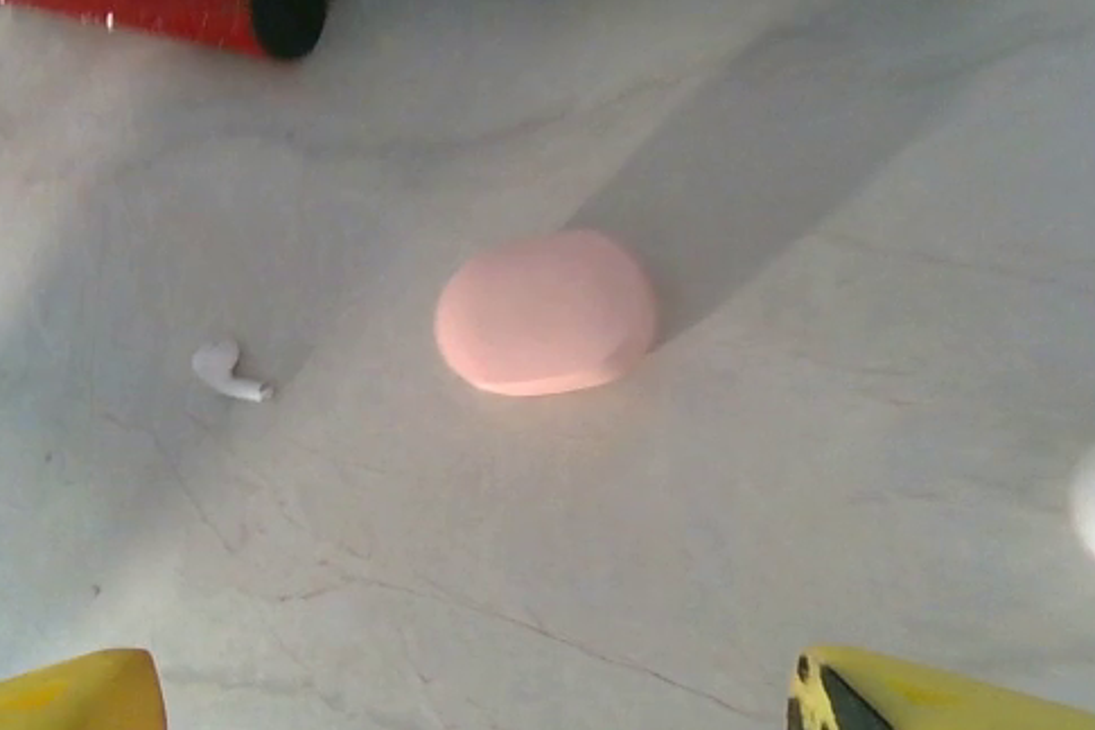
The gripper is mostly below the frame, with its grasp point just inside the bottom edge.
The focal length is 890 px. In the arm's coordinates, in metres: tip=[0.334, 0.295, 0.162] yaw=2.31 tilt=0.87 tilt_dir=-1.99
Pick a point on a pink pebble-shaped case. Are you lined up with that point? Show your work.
Pink pebble-shaped case: at (542, 313)
Spot straight below the gripper: (724, 669)
Error right in the image: about -0.033 m
Error up in the image: about 0.090 m
Image right, in the arm's axes = (cos(yaw), sin(yaw)) = (cos(2.31), sin(2.31)) = (-0.674, 0.739)
Image up, in the arm's axes = (-sin(yaw), cos(yaw)) = (-0.739, -0.674)
Move = error right * image right + error up * image up = -0.033 * (-0.674, 0.739) + 0.090 * (-0.739, -0.674) = (-0.044, -0.085) m
New position = tip + move = (0.334, 0.295) + (-0.044, -0.085) = (0.290, 0.210) m
Length of the move = sqrt((-0.044)^2 + (-0.085)^2) = 0.096 m
Lined up (within 0.02 m)? 0.096 >= 0.02, so no
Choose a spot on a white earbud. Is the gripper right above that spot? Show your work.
White earbud: at (215, 362)
Spot straight below the gripper: (724, 669)
Error right in the image: about -0.164 m
Error up in the image: about 0.102 m
Image right, in the arm's axes = (cos(yaw), sin(yaw)) = (cos(2.31), sin(2.31)) = (-0.674, 0.739)
Image up, in the arm's axes = (-sin(yaw), cos(yaw)) = (-0.739, -0.674)
Move = error right * image right + error up * image up = -0.164 * (-0.674, 0.739) + 0.102 * (-0.739, -0.674) = (0.035, -0.190) m
New position = tip + move = (0.334, 0.295) + (0.035, -0.190) = (0.369, 0.105) m
Length of the move = sqrt(0.035^2 + (-0.190)^2) = 0.193 m
Lined up (within 0.02 m)? 0.193 >= 0.02, so no
